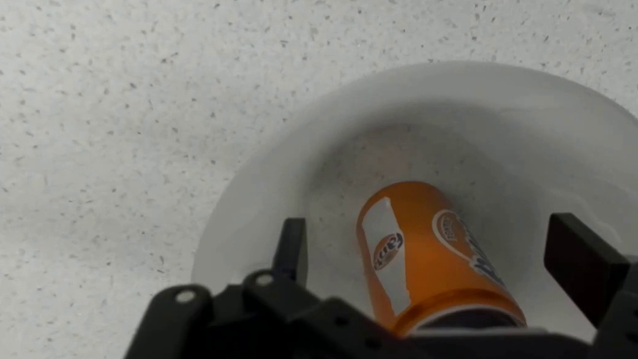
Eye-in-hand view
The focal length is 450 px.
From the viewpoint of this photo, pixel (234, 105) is 9 in away.
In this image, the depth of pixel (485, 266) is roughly 7 in.
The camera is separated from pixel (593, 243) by 5 in.
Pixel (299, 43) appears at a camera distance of 8 in.
